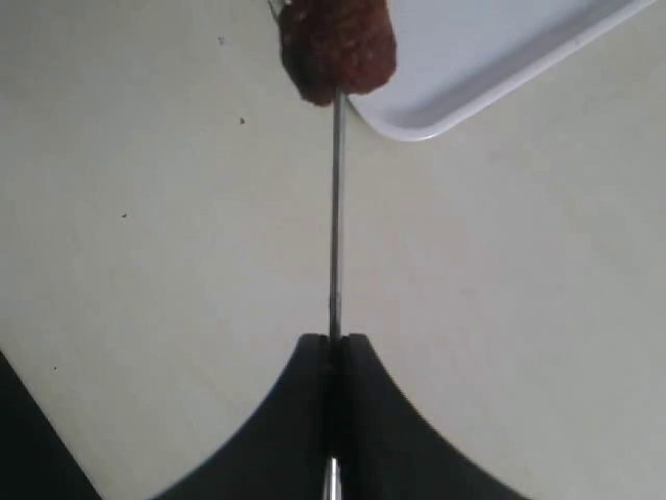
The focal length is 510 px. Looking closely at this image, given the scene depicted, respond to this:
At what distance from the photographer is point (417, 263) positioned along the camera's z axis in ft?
0.869

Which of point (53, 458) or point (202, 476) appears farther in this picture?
point (53, 458)

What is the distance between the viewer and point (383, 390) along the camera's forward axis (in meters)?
0.090

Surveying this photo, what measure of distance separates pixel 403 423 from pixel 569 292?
8.45 inches

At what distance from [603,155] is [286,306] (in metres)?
0.184

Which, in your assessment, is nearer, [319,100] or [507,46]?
[319,100]

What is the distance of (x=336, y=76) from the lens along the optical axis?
0.344ft

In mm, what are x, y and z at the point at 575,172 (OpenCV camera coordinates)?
(129, -30, 272)

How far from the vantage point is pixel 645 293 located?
264mm

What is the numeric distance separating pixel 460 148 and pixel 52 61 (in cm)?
22.3

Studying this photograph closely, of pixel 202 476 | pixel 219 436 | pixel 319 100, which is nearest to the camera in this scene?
pixel 202 476

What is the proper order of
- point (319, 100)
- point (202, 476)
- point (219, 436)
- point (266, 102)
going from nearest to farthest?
point (202, 476)
point (319, 100)
point (219, 436)
point (266, 102)

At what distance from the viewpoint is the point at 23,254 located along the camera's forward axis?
0.265 metres

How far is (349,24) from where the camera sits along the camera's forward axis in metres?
0.104

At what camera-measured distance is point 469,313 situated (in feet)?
0.859

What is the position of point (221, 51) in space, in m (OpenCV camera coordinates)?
(-0.060, -0.097, 0.279)

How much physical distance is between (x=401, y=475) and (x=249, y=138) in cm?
22.9

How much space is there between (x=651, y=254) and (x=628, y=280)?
0.062 ft

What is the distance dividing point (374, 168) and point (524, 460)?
16.3 cm

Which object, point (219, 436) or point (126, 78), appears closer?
point (219, 436)

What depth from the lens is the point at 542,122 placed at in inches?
10.83

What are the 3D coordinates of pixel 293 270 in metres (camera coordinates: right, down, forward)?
(-0.019, 0.021, 0.264)

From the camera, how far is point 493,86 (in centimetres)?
27.1
